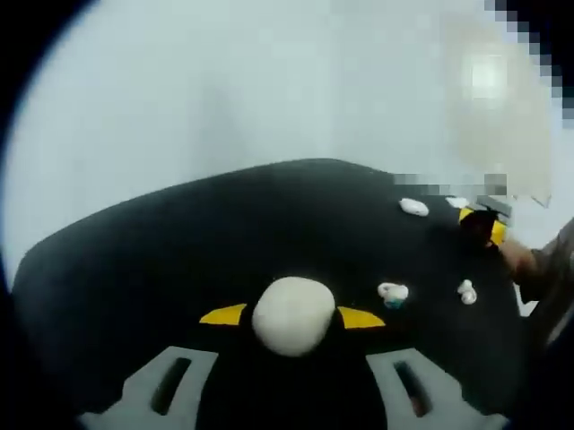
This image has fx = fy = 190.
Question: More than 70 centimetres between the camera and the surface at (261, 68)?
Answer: Nope.

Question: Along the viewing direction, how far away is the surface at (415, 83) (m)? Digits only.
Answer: 0.492

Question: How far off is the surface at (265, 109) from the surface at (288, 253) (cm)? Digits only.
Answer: 52.1

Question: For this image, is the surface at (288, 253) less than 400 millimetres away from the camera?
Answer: Yep.

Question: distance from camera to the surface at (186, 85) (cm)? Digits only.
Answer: 31.8

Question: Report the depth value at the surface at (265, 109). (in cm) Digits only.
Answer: 53.0

